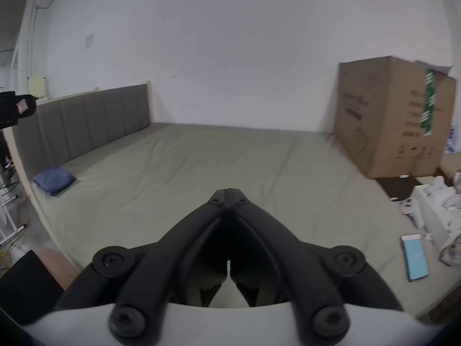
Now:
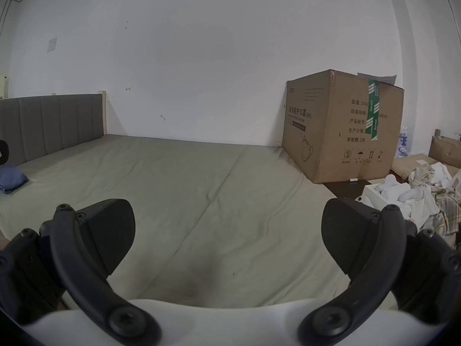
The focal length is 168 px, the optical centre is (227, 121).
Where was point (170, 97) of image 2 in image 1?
[217, 83]
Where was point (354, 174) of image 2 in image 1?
[405, 170]
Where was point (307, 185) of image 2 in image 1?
[360, 180]
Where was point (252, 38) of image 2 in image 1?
[299, 18]
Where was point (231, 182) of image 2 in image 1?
[286, 175]
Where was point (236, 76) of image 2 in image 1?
[286, 59]
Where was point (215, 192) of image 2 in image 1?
[271, 187]
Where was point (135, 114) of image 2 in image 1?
[182, 102]
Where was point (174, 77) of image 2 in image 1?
[220, 62]
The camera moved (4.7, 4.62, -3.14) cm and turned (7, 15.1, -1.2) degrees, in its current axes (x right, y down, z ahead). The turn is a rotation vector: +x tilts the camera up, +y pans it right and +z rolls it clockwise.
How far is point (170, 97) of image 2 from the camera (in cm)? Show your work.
In image 1: (217, 83)
Lens distortion: small
Without the rotation = (217, 83) rotated by (-7, -15.1, 1.2) degrees = (172, 102)
Shift in y = 102 − 97 = 5 px, too small to triangulate
Depth by eye ≈ 124.1 cm
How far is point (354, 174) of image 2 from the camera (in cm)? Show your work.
In image 1: (405, 170)
Lens distortion: too large to triangulate
Depth by eye ≈ 63.8 cm
